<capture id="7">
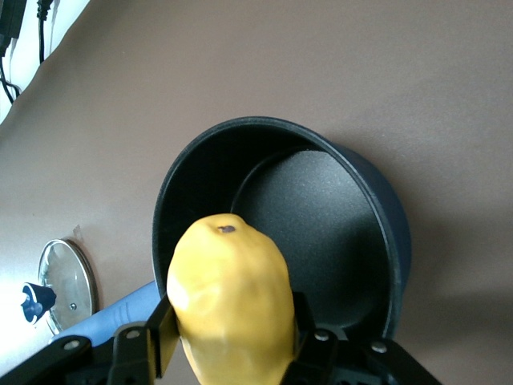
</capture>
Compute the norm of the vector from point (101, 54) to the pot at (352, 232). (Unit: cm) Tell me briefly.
Roughly 41.1cm.
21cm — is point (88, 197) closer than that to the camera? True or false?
False
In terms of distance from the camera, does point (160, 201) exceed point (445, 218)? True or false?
True
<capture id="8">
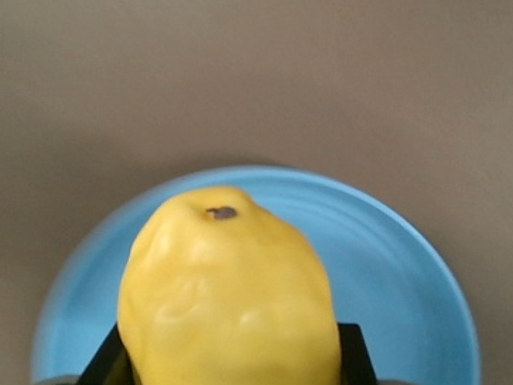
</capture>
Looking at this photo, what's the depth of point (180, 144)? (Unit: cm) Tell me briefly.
About 25.8cm.
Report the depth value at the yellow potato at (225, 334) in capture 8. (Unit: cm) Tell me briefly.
Roughly 13.2cm from the viewpoint.
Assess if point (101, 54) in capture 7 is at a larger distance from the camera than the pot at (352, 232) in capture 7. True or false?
True
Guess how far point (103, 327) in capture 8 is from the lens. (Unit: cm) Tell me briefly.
About 26.3cm.
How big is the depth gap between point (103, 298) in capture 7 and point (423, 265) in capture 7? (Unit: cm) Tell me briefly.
Point (103, 298) in capture 7 sits 23.9cm further back.
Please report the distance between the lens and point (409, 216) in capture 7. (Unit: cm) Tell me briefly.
It's 21.3cm away.
